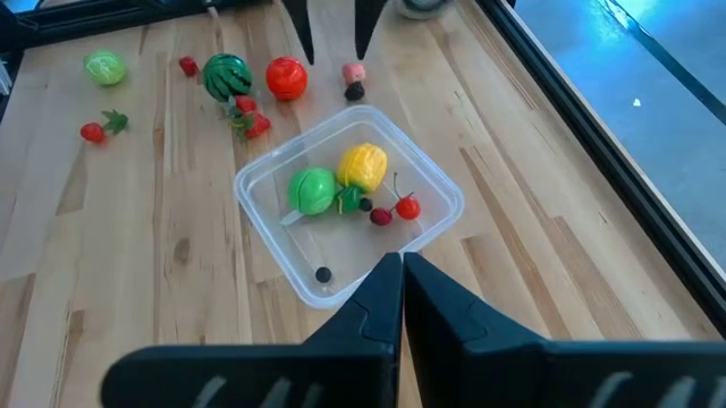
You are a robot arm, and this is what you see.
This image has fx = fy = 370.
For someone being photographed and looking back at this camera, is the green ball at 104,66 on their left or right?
Right
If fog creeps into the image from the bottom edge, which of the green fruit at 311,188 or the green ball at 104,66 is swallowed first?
The green fruit
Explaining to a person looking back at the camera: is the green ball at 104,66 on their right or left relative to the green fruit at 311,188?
Right
